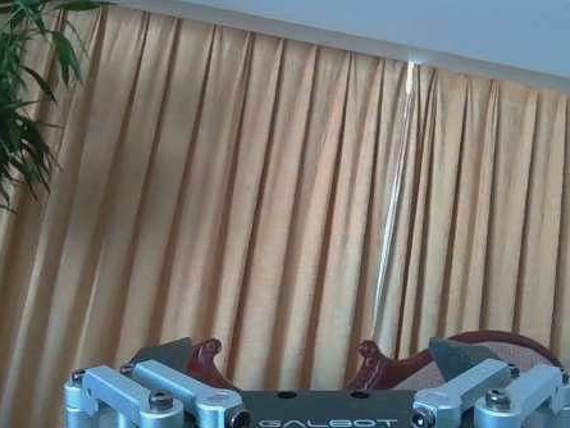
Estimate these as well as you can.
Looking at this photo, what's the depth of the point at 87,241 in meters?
2.30 m

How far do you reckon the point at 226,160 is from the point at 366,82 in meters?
0.81 m

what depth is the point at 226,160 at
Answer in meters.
2.42 m

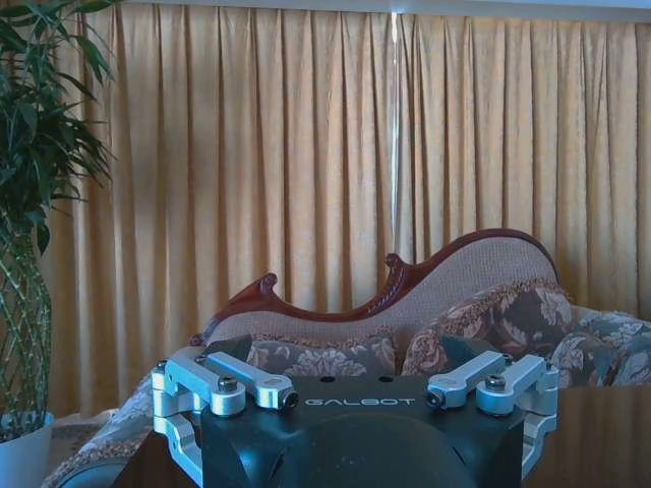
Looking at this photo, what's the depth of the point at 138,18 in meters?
2.18 m

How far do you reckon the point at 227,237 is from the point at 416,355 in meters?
1.27 m

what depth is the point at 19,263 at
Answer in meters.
1.55 m

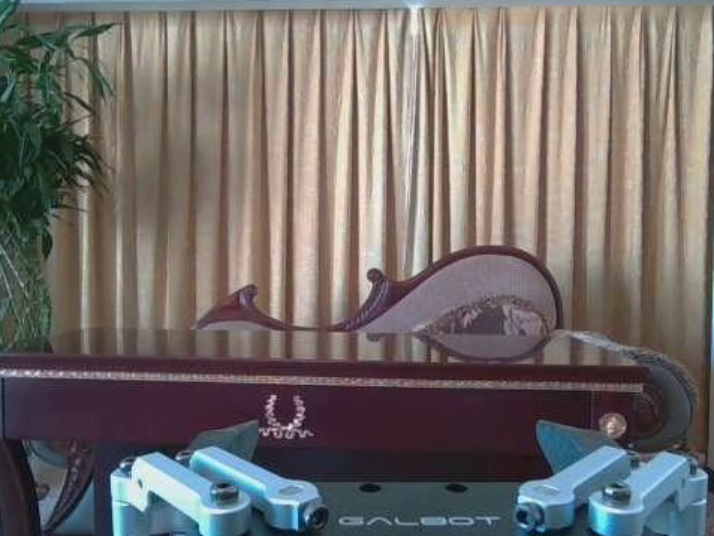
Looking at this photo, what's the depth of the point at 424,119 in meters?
3.11 m

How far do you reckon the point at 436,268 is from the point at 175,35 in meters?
1.93 m

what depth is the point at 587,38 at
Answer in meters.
3.10 m

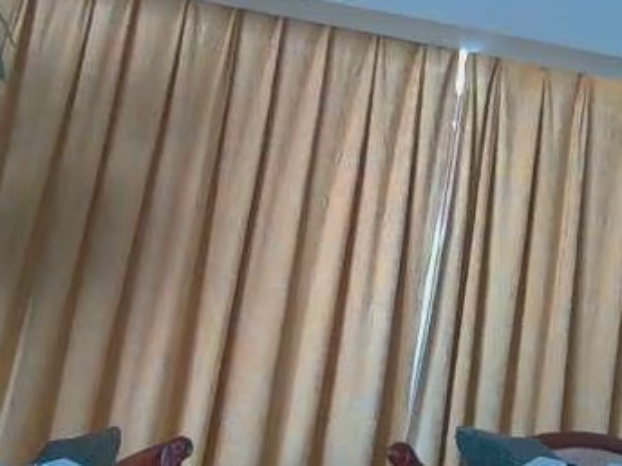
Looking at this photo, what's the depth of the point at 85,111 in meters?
2.42 m

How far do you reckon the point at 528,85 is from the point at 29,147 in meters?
1.78 m

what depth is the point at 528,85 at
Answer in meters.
2.69 m

